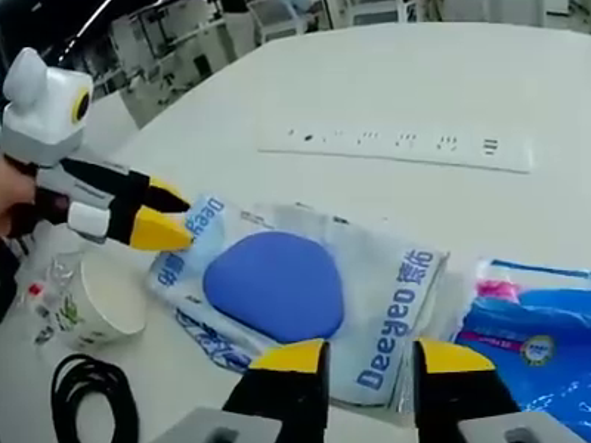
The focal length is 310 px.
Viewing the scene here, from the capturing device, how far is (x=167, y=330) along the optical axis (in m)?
0.223

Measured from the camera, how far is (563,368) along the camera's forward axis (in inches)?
3.86

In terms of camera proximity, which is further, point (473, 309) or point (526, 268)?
point (526, 268)

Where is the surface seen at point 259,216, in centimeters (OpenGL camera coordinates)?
(-3.0, 0.4, -25.4)

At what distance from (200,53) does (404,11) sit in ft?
10.802

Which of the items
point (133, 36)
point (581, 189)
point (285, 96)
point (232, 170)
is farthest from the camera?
point (133, 36)

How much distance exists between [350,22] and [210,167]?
2.327 metres

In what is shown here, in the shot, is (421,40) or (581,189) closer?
(581,189)

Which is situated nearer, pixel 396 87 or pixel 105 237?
pixel 105 237

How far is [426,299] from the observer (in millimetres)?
148

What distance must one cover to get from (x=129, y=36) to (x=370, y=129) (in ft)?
18.485

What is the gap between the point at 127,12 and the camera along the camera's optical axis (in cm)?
386.7

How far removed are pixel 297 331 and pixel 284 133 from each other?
266 millimetres

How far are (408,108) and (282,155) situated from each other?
156 millimetres

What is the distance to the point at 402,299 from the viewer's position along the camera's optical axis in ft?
0.508

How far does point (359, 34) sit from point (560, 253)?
0.709 m

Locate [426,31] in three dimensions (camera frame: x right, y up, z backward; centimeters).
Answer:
(27.3, 42.7, -55.6)

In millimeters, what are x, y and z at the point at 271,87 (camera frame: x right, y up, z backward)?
(-52, 239, -528)

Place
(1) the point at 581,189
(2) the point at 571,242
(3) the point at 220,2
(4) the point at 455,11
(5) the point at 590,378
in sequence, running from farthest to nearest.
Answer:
(3) the point at 220,2, (4) the point at 455,11, (1) the point at 581,189, (2) the point at 571,242, (5) the point at 590,378

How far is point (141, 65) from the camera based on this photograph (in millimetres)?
4300

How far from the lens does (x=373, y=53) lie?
1.690 ft

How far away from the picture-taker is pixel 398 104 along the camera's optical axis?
344mm

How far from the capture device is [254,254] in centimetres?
22.5
